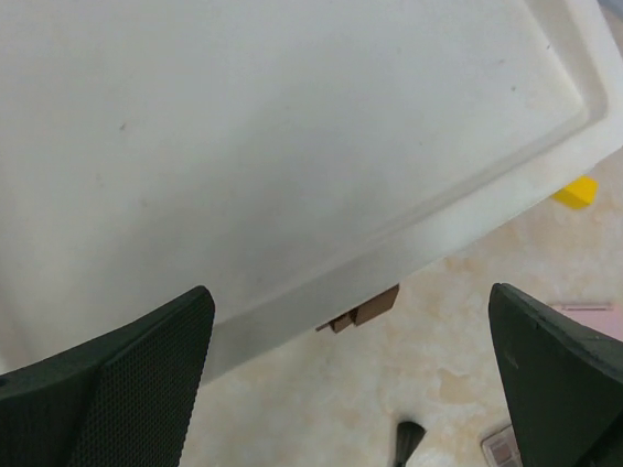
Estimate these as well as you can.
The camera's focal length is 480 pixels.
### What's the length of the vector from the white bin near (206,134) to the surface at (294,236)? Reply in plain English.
approx 0.050 meters

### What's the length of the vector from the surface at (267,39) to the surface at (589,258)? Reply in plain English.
approx 0.407 meters

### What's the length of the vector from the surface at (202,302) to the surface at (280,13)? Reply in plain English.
approx 0.122 meters

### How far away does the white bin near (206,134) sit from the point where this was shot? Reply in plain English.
Roughly 0.180 meters from the viewpoint.

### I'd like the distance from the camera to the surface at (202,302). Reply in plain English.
Estimated at 0.140 meters.

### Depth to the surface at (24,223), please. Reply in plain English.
About 0.165 meters.

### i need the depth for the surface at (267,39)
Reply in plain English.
Maybe 0.190 meters.

